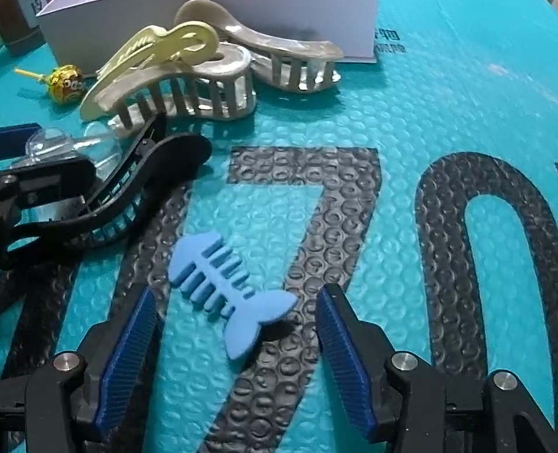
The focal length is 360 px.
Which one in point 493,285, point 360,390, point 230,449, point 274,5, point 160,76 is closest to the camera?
point 360,390

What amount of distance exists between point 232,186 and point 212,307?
2.22 inches

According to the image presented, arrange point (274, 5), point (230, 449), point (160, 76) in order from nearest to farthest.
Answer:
point (230, 449)
point (160, 76)
point (274, 5)

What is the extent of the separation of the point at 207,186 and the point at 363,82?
110 millimetres

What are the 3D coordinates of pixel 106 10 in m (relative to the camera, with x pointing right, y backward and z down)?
(-0.101, -0.170, -0.130)

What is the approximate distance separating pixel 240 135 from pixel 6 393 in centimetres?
14.9

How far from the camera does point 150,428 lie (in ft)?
0.344

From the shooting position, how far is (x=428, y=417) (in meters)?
0.063

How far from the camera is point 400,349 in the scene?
0.390ft

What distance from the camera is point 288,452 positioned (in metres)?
0.102

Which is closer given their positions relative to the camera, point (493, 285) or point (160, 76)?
point (493, 285)

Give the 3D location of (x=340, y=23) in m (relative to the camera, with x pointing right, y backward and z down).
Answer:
(0.038, -0.182, -0.115)

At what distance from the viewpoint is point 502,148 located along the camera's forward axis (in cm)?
16.5

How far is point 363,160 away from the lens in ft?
0.531

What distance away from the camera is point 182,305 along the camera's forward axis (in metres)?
0.129

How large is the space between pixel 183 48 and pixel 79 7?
4.00 inches

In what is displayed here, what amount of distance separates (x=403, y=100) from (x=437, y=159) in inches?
1.72

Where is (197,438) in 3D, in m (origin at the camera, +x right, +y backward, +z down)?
(-0.025, -0.104, 0.072)

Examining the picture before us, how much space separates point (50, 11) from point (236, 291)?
0.208 m

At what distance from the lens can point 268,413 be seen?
109 mm

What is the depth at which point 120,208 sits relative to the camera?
13.1cm

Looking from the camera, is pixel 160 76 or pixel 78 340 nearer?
pixel 78 340

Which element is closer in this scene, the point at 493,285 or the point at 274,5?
the point at 493,285
